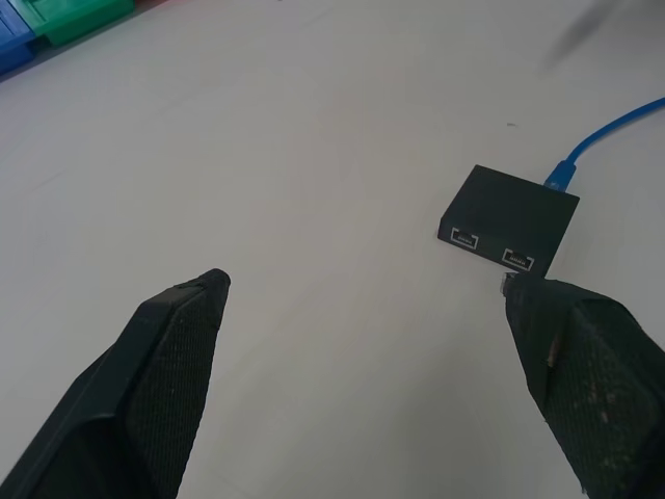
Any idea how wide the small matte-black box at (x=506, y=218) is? 0.052m.
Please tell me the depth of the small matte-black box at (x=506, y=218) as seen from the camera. 0.194m.
